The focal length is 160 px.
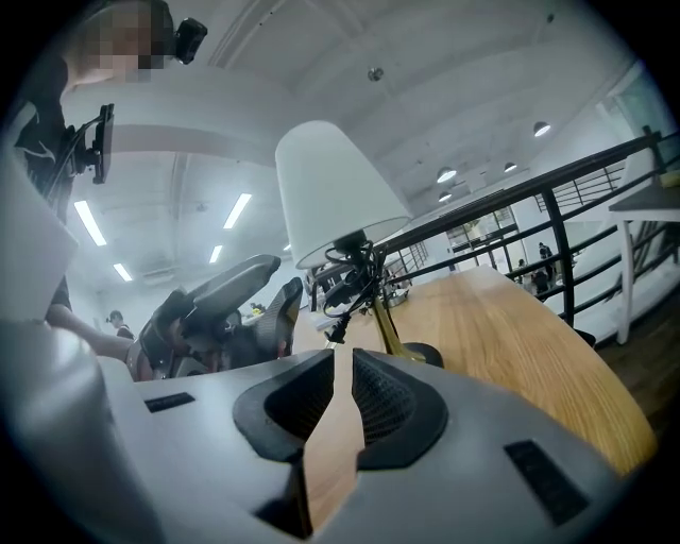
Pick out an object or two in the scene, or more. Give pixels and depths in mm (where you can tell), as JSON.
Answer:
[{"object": "bundled black cord", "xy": [351, 276]}, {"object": "slim brass stem", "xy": [383, 319], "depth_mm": 206}]

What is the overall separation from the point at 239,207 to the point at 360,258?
3467mm

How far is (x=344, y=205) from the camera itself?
0.15 meters

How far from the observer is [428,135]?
2.98 m

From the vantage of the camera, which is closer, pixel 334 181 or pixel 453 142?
pixel 334 181

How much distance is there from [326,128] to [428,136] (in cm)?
480.3

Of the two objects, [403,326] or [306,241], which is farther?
[403,326]

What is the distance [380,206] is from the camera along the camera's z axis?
15.2 cm

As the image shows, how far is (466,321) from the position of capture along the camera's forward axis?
27.3cm

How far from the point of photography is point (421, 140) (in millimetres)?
3152

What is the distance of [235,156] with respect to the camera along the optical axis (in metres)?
1.04

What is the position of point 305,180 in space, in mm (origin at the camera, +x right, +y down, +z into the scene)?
(-41, -105, 169)

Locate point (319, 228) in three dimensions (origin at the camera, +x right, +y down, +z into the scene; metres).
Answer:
(-0.022, -0.042, 0.158)

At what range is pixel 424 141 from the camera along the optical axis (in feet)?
10.45

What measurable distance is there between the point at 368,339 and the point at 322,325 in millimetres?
314

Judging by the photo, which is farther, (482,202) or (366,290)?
(482,202)

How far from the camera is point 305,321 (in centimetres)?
92.5

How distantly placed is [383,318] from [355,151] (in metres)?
0.22
